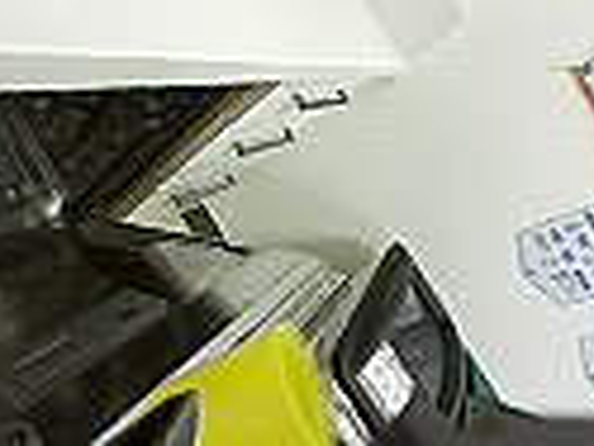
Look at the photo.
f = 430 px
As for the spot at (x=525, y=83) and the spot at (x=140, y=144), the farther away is the spot at (x=525, y=83).
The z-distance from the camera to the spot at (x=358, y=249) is 50 inches.
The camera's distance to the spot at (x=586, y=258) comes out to 43 inches.
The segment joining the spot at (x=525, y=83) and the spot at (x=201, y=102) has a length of 29 inches.
